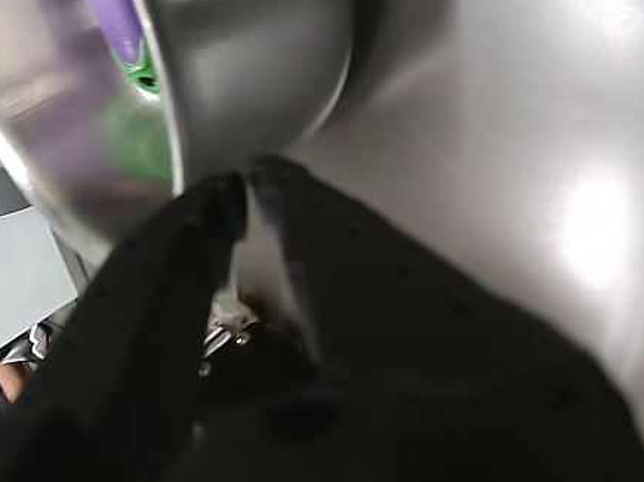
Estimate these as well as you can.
How far is it from the spot at (x=637, y=2) over to the spot at (x=496, y=59)? In millimeters, please. Just the number.
Answer:
59
Compared with the spot at (x=89, y=40), is the spot at (x=501, y=28) farther from the camera? Write 1 for yes and 0 for no.
Answer:
0
Could you estimate how far the spot at (x=52, y=206) is from the camera? In millimeters, please. Just the number.
Answer:
287
How far from the camera would you say the spot at (x=637, y=2) is? In millimeters, please. Just the number.
Answer:
158
need distance the spot at (x=430, y=48) to the spot at (x=501, y=28)
In millimeters, please. Just the number.
Answer:
32
So how far away from us is the spot at (x=496, y=59) in this picture? In millimeters, please. Just the number.
Answer:
204
Determine whether the spot at (x=77, y=68) is positioned farther from the camera than the spot at (x=430, y=48). Write 1 for yes and 0 for no.
Answer:
1
